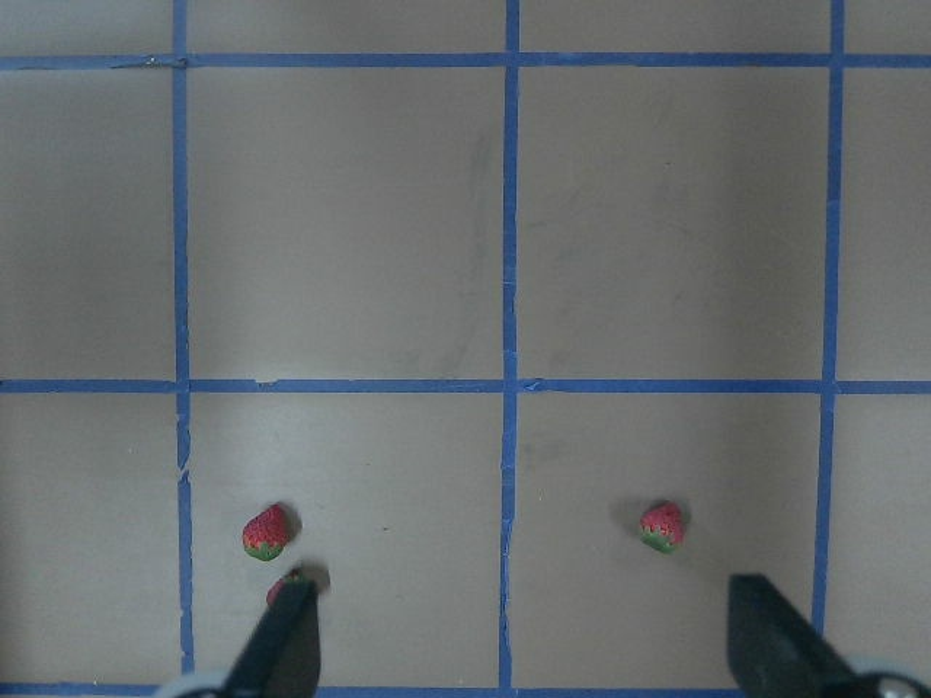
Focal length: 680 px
Input: Not the length, the width: how wide is the lone strawberry?
Output: Around 3.0 centimeters, I'd say.
Input: What depth does the camera see the lone strawberry at?
Output: Approximately 47.6 centimeters.
